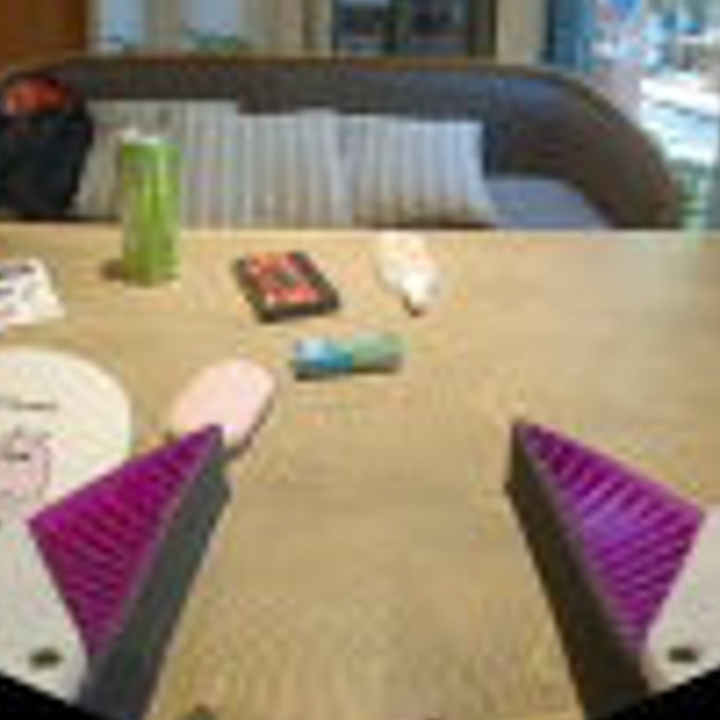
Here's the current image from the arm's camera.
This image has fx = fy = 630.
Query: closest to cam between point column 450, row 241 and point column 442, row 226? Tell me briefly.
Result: I'd say point column 450, row 241.
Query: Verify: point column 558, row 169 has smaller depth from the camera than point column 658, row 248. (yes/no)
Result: No
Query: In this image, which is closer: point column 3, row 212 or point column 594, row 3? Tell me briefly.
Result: It's point column 3, row 212.
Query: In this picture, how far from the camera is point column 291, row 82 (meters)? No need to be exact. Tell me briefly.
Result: Roughly 1.5 metres.
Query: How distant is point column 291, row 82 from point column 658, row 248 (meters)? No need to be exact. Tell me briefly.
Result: About 1.1 metres apart.
